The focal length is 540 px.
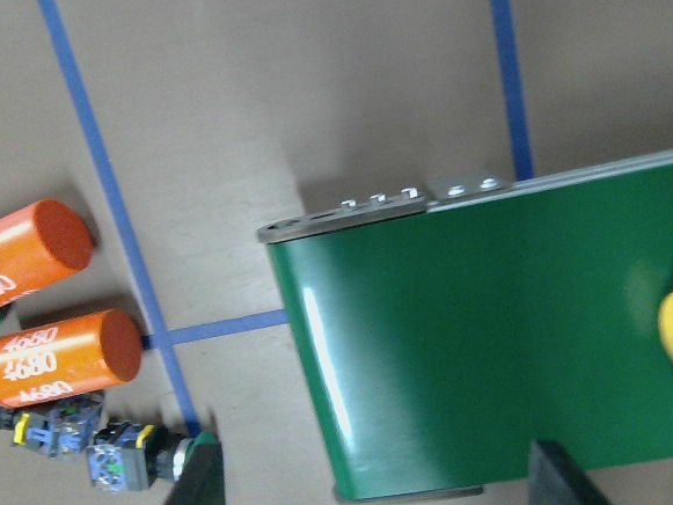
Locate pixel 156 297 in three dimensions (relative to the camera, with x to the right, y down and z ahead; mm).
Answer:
(-115, 29, 343)

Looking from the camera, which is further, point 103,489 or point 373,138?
point 103,489

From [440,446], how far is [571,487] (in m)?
0.159

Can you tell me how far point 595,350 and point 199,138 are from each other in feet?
0.785

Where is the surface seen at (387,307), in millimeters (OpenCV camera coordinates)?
(24, 26, 257)

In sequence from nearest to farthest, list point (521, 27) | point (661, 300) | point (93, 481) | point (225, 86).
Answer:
1. point (661, 300)
2. point (521, 27)
3. point (225, 86)
4. point (93, 481)

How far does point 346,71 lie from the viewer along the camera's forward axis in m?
0.296

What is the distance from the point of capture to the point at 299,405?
35.6 cm

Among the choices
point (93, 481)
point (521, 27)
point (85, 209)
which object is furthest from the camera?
point (93, 481)

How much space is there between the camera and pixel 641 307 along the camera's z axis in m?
0.246

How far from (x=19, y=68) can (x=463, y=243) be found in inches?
10.61

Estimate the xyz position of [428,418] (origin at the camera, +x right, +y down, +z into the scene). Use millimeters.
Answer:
(46, 84, 271)

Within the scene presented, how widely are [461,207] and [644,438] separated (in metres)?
0.150

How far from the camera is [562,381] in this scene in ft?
0.850

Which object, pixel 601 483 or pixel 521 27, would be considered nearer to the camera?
pixel 521 27

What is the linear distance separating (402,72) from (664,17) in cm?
13.7

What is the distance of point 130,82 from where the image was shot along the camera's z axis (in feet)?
1.006

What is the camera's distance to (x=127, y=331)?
337 mm

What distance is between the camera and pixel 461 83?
293mm

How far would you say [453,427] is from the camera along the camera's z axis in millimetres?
271

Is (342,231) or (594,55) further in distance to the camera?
(594,55)

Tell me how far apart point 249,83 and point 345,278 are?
129mm

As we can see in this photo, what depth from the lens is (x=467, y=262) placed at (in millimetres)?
247
